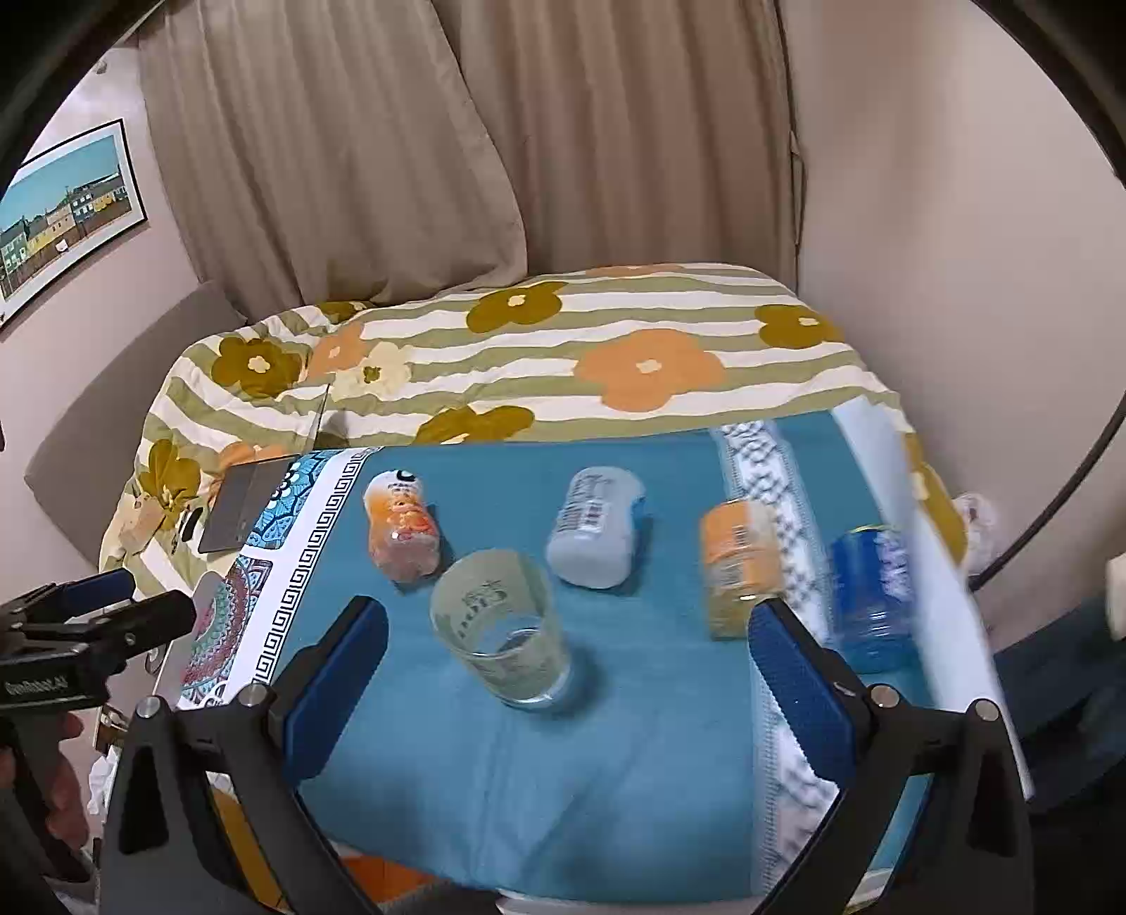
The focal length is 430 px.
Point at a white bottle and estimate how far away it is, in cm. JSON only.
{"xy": [592, 545], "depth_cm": 28.6}
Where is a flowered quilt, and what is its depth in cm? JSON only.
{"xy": [659, 348], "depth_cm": 87.1}
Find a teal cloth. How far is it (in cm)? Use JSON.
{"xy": [623, 795], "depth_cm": 21.3}
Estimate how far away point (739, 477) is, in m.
0.374
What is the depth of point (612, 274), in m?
1.149
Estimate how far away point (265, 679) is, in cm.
29.1
